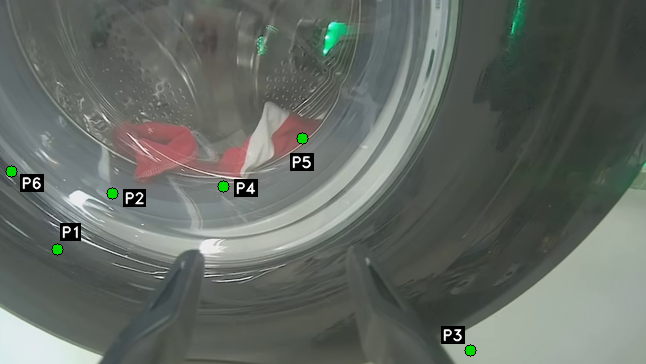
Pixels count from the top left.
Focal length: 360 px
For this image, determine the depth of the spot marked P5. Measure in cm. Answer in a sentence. From the viewpoint of this photo, the spot marked P5 is 36.5 cm away.
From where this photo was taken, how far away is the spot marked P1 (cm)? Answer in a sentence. The camera sees the spot marked P1 at a depth of 26.8 cm.
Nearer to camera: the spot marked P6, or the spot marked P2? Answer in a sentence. Out of the spot marked P6 and the spot marked P2, closest to the camera is the spot marked P6.
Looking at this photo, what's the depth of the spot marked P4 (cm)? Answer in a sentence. The spot marked P4 lies at roughly 35.3 cm from the camera.
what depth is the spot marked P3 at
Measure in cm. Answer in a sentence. From the look of it, the spot marked P3 is 66.4 cm from the camera.
